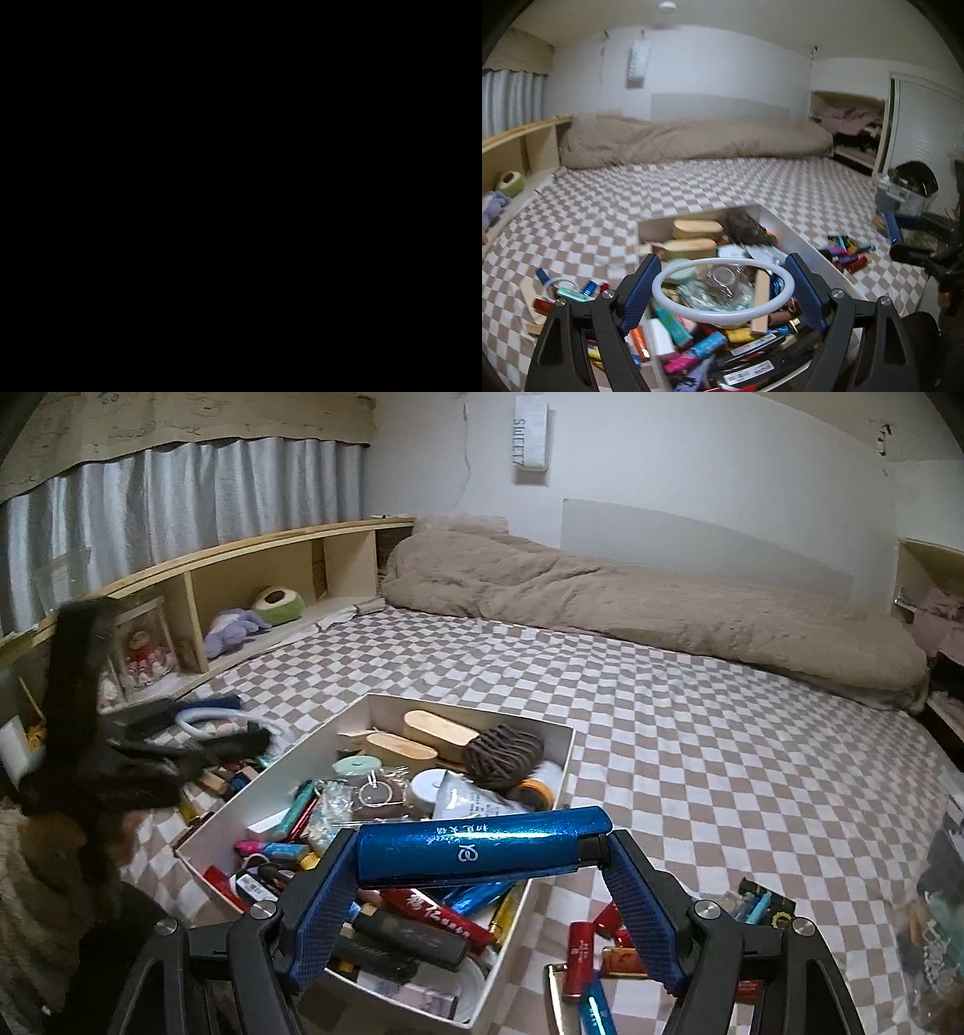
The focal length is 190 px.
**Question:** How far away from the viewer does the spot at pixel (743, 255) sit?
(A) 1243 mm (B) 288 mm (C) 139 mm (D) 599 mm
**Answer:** B

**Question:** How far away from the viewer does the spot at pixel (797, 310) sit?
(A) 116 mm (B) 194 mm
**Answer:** B

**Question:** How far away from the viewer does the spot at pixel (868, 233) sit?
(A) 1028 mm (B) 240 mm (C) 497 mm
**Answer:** C

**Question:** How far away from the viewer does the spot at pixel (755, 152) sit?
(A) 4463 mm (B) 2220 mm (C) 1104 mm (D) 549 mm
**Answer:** C

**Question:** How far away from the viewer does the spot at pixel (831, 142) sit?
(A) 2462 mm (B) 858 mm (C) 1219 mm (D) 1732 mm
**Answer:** C

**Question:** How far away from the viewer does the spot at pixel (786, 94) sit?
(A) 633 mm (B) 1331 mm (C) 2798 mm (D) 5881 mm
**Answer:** B

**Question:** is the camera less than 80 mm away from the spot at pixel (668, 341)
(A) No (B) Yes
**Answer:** A

